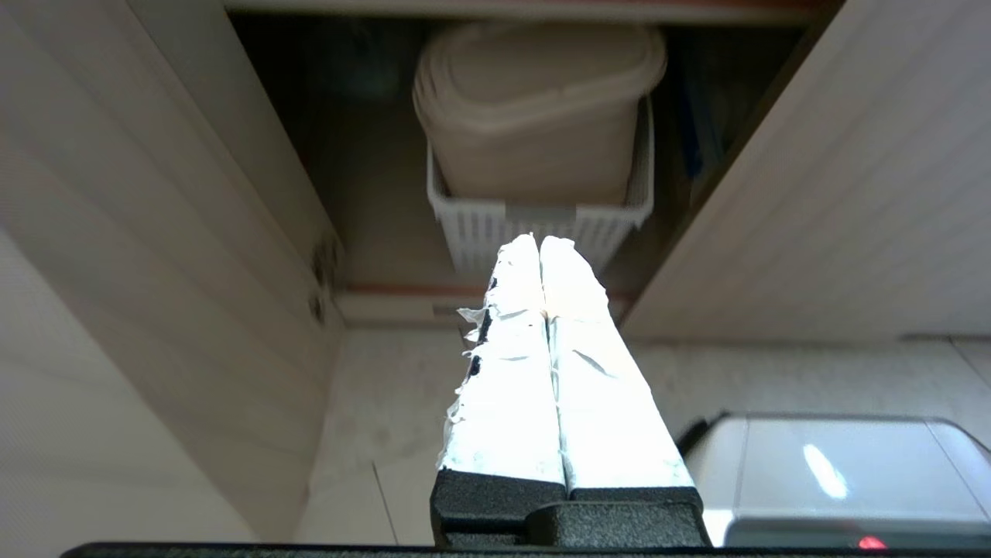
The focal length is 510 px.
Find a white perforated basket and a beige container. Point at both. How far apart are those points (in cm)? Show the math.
White perforated basket: at (483, 223), depth ≈ 59.7 cm
Beige container: at (531, 87), depth ≈ 47.1 cm
Difference across the image ≈ 12.1 cm
Depth difference = 59.7 - 47.1 = 12.6 cm
Distance = √(difference across the image² + depth difference²) = √(12.1² + 12.6²) = 17.5 cm
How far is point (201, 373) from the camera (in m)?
0.394
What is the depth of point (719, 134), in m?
0.589
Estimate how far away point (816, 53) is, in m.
0.284
